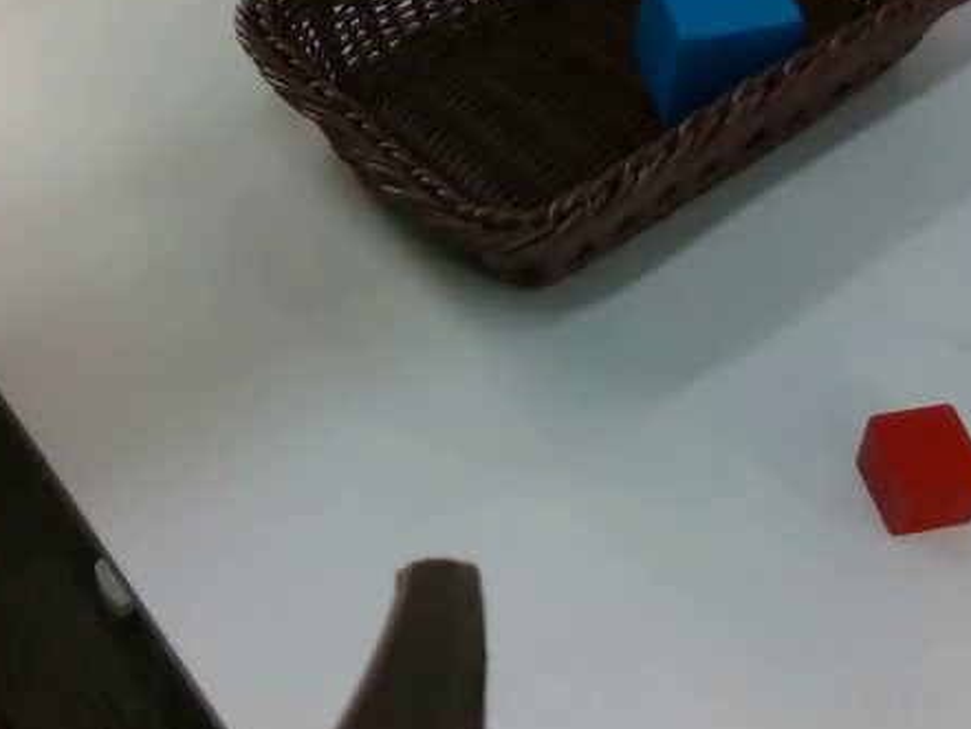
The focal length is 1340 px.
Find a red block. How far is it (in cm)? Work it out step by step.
Pixel: (923, 470)
Edges: (912, 409), (936, 530)
Apparent size = sqrt((936 - 912)**2 + (530 - 409)**2) = 123 px
Physical size ~ 4.0 cm
Depth = focal length * physical size / apparent size = 1340 * 4.0 / 123 = 43.6 cm
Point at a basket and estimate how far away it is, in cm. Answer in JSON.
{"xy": [362, 128], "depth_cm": 49.4}
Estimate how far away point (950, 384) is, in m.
0.482
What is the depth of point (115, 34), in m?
0.652
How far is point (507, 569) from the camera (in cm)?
44.2
